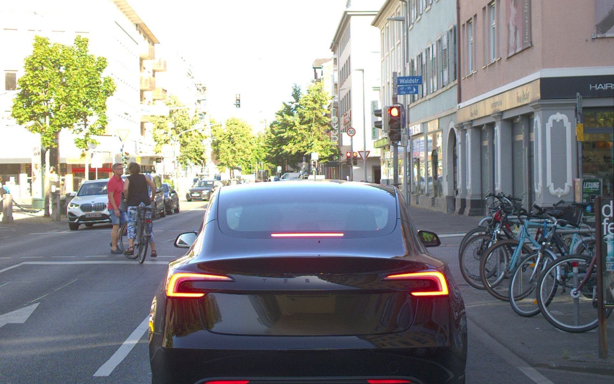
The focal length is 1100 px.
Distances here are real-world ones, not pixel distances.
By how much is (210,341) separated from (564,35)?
23.0 m

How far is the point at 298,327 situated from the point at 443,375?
0.80 metres

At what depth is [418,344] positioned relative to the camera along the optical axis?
589 centimetres

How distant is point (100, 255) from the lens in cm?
2079

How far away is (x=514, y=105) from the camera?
3135 centimetres

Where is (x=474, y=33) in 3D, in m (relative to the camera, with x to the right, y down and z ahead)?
(6.02, -5.45, 38.85)

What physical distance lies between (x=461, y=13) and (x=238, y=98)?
25.1m

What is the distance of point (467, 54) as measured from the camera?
131 feet

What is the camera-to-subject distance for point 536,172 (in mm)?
29986

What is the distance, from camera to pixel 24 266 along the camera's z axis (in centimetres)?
1891

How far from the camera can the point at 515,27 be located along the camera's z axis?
103 feet

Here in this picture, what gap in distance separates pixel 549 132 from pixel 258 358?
22.6 meters

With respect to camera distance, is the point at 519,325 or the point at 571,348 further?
the point at 519,325

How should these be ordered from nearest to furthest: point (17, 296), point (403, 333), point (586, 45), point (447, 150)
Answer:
point (403, 333), point (17, 296), point (586, 45), point (447, 150)

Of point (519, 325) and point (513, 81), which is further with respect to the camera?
point (513, 81)

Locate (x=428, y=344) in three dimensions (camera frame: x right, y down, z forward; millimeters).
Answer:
(640, 805, 5678)

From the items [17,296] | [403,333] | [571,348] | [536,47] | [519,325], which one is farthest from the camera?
[536,47]

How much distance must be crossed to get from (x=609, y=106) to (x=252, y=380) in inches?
895

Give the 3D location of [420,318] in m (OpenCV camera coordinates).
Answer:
(0.60, 0.68, 5.71)

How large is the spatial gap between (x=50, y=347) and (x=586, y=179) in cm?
1974

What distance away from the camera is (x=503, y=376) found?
8.22m

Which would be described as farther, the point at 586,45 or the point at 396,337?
the point at 586,45

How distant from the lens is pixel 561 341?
9798mm
